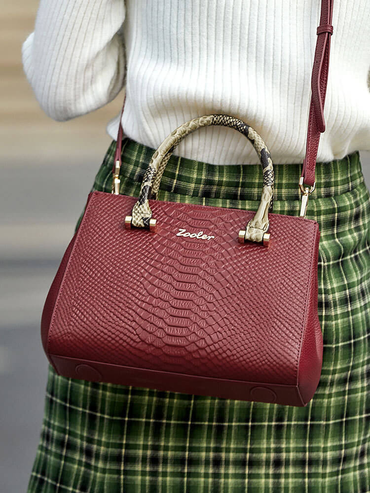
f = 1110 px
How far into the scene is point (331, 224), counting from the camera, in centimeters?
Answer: about 126.0 centimeters
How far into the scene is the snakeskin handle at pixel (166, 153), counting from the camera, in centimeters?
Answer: about 119.4 centimeters
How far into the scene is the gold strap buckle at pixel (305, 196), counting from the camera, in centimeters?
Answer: about 118.9 centimeters
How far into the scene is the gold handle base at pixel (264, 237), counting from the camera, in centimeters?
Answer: about 113.3 centimeters
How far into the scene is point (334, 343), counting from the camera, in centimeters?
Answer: about 125.4 centimeters
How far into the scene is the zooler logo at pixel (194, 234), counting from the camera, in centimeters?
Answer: about 115.3 centimeters
